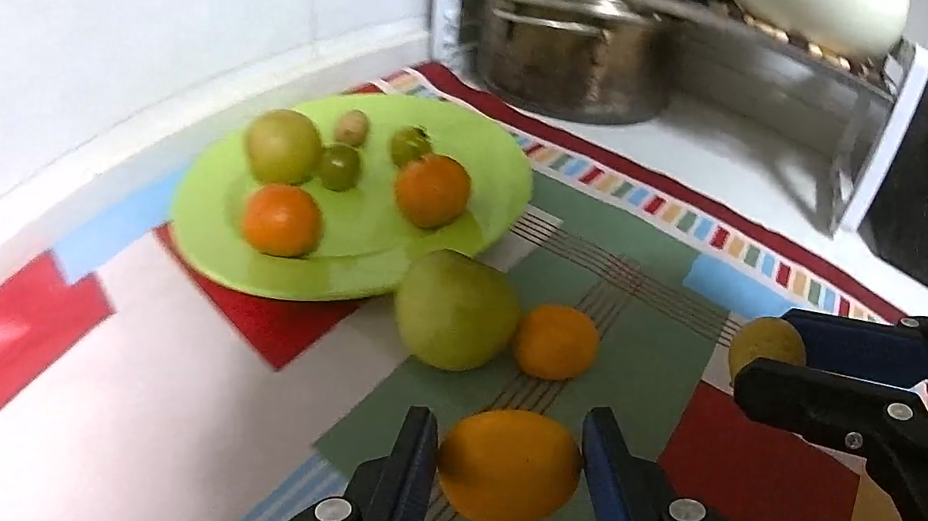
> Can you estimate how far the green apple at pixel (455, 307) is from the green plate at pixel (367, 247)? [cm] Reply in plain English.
The segment joining the green plate at pixel (367, 247) and the green apple at pixel (455, 307) has a length of 9.4 centimeters.
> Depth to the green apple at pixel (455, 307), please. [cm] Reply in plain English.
The camera's distance to the green apple at pixel (455, 307) comes out to 17.7 centimeters.
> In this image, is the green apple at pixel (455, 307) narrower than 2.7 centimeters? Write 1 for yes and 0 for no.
0
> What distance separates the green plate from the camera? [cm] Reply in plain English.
Relative to the camera, the green plate sits at a depth of 24.7 centimeters.
